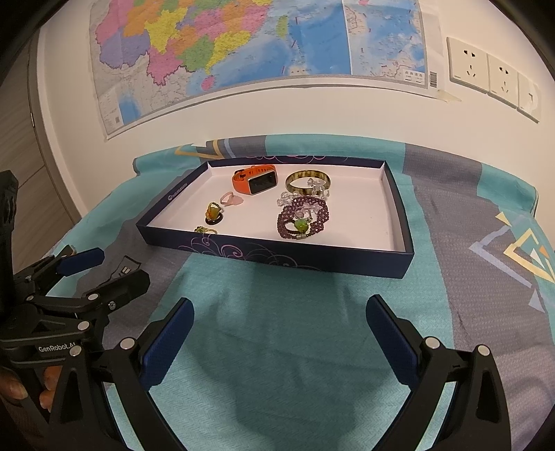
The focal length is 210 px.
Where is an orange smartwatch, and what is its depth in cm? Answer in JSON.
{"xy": [251, 180], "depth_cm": 27.2}
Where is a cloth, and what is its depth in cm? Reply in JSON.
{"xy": [280, 364], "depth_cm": 12.4}
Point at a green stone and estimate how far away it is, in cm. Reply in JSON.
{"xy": [301, 224], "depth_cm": 21.5}
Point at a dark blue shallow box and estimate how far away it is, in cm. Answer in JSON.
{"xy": [291, 252], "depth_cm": 17.2}
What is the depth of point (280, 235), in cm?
21.9
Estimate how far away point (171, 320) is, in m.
0.083
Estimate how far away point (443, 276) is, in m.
0.149
